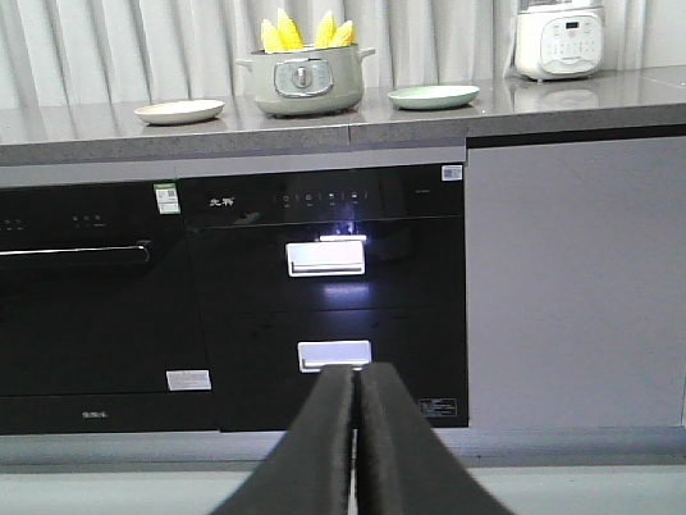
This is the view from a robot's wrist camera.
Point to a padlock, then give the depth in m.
Padlock not found

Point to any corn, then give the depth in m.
column 291, row 33, 1.57 m

